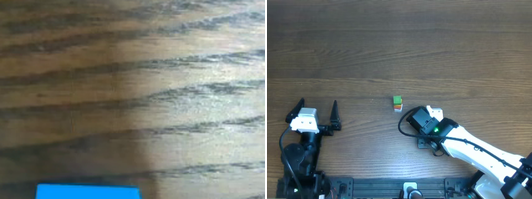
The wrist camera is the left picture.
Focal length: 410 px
How far off is the spot at (208, 6) from whoever took this picture (centimetres)? Roughly is fine.
9 centimetres.
What distance is the spot at (56, 100) from the camera at (centimetres)? Roughly is fine.
9 centimetres.
The spot at (240, 40) and the spot at (20, 157): distance (centimetres)? Roughly is fine.
6 centimetres.
I'd like the distance from the camera to the spot at (250, 25). Use centimetres. Roughly is fine.
9 centimetres.
